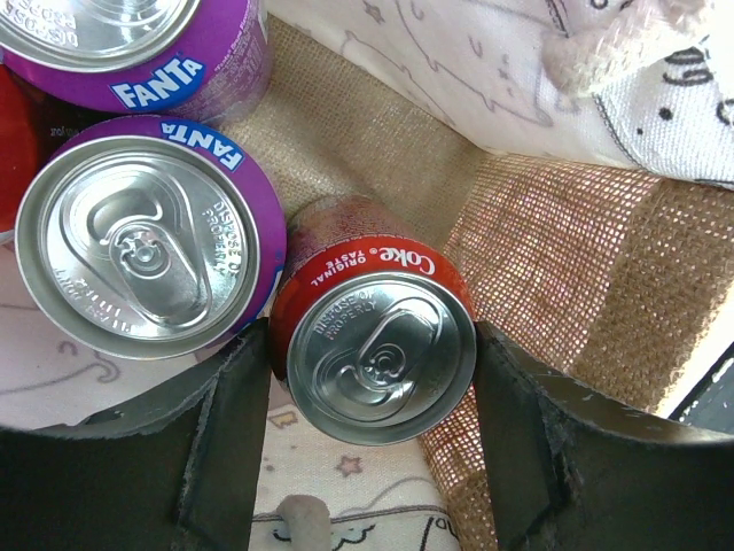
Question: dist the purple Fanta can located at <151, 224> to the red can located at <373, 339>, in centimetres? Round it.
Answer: 6 centimetres.

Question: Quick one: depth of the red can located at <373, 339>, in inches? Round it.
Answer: 5 inches.

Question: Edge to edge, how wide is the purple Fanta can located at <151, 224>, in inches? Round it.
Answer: 2 inches.

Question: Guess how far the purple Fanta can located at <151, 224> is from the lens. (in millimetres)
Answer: 105 millimetres.

